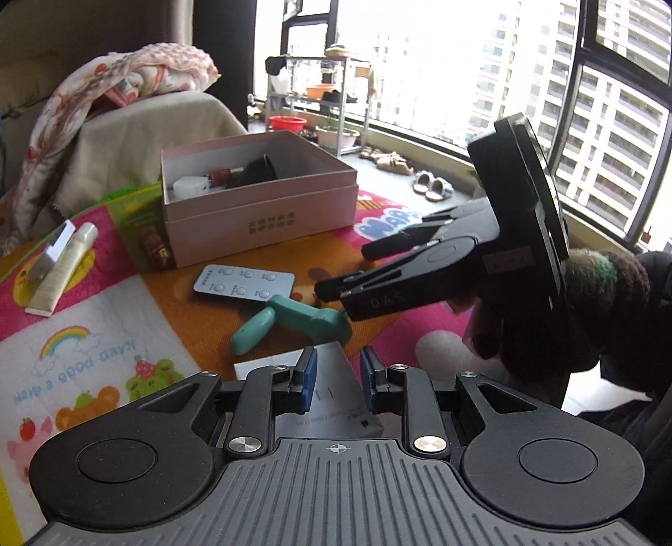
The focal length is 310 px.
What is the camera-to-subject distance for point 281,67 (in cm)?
215.4

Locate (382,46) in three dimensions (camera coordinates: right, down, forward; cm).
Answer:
(37.0, -183.8, 198.9)

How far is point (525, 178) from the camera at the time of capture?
116 mm

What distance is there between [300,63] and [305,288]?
2644mm

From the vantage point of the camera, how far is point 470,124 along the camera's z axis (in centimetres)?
195.7

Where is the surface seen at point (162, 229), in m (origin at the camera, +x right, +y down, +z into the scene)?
(-0.201, -0.055, 0.322)

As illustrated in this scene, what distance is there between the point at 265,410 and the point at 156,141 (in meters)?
0.492

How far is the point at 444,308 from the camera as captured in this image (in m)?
0.256

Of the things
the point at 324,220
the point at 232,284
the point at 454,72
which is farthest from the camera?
the point at 454,72

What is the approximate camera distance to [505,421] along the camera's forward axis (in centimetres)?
6.4

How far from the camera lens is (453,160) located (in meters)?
1.835

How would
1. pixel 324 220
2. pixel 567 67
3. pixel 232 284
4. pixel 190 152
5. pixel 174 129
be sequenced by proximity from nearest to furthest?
pixel 232 284 < pixel 324 220 < pixel 190 152 < pixel 174 129 < pixel 567 67

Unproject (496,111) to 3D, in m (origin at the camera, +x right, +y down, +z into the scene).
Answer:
(1.133, -1.173, 1.788)

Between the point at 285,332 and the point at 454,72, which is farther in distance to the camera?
the point at 454,72

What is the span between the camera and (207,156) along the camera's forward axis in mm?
391

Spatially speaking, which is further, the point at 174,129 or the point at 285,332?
the point at 174,129

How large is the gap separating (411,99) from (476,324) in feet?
7.941

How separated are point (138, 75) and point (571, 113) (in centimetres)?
198.7

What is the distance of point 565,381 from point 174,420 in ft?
0.825

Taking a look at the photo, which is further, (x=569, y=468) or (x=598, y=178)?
(x=598, y=178)

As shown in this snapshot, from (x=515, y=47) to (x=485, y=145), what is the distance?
2293 millimetres

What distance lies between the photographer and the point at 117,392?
16.5 centimetres

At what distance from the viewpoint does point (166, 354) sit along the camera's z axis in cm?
19.9
